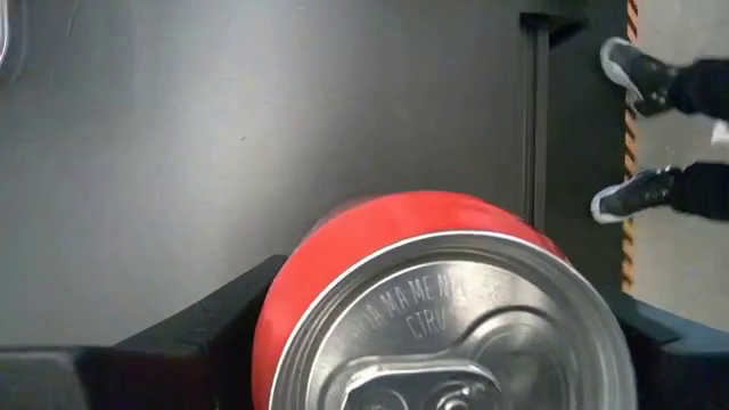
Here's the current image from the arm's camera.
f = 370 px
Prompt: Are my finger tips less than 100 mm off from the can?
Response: Yes.

